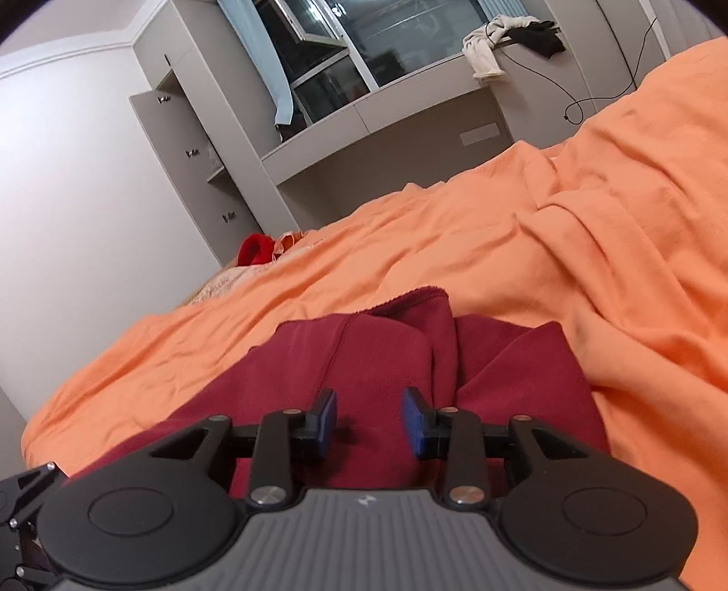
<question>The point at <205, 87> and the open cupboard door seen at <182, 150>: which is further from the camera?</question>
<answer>the open cupboard door seen at <182, 150></answer>
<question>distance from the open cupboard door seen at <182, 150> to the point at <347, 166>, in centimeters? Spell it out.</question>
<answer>one hundred twenty-two centimetres</answer>
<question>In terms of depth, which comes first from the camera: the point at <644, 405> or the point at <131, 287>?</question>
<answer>the point at <644, 405></answer>
